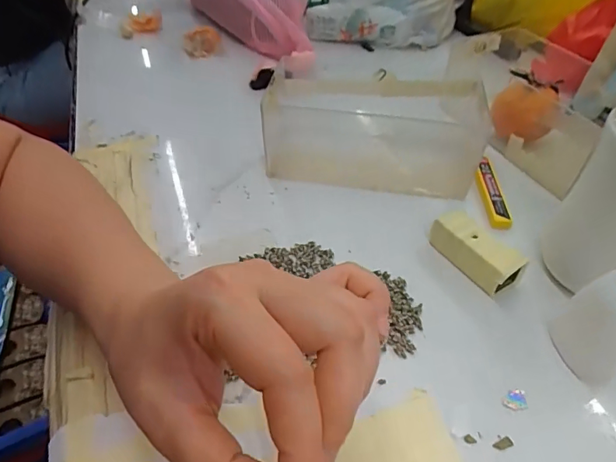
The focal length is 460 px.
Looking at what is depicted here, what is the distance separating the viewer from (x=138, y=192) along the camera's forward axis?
1.221 ft

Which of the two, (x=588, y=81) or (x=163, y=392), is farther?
(x=588, y=81)

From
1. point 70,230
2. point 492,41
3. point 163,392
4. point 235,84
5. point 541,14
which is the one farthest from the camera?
point 541,14

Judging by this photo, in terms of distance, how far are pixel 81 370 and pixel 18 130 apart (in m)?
0.180

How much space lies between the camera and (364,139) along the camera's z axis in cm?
45.4

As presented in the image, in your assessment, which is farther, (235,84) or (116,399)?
(235,84)

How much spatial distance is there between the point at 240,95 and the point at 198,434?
47.0cm

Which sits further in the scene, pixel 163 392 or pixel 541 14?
pixel 541 14

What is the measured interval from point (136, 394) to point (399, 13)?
528 millimetres

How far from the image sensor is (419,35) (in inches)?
23.39

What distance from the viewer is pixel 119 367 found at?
0.181m

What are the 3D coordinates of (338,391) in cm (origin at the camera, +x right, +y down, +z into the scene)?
(1.0, 5.3, 15.4)

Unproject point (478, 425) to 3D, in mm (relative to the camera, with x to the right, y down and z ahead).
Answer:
(94, 108, 256)

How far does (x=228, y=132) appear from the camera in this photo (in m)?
0.684

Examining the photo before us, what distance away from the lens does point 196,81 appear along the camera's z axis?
2.053 ft

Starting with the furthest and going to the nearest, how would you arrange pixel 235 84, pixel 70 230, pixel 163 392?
pixel 235 84
pixel 70 230
pixel 163 392

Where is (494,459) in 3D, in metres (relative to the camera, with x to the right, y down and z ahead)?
(0.099, 0.122, 0.246)

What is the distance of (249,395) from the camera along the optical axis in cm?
27.0

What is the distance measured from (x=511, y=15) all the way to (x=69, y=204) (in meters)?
0.586

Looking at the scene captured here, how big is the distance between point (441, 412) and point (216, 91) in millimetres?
496

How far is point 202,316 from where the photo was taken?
0.524 feet

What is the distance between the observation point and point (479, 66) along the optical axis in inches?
19.83

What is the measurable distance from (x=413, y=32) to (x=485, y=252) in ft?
1.241
